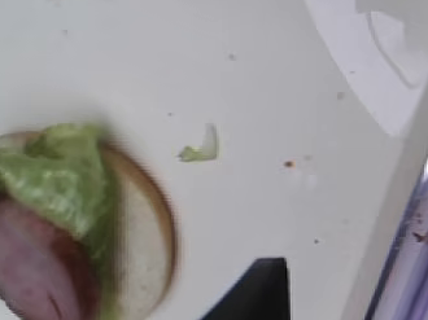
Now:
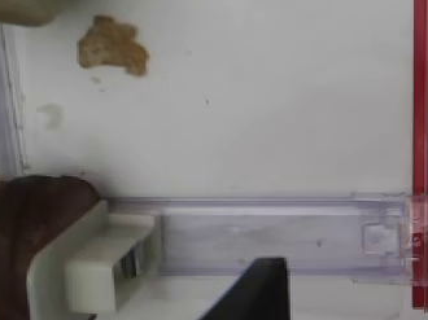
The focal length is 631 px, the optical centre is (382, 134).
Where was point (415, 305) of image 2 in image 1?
out of view
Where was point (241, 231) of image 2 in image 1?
out of view
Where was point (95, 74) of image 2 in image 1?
out of view
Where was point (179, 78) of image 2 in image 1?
out of view
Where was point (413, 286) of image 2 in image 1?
out of view
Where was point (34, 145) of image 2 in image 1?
out of view
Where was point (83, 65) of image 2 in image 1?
out of view
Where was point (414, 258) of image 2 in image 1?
out of view
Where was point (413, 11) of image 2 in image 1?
out of view
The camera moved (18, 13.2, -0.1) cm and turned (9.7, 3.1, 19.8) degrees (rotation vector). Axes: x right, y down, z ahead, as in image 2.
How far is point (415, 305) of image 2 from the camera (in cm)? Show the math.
In image 1: out of view, so can't triangulate
Depth by eye ≈ 26.4 cm
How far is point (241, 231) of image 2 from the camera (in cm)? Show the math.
In image 1: out of view, so can't triangulate
Depth by eye ≈ 25.7 cm
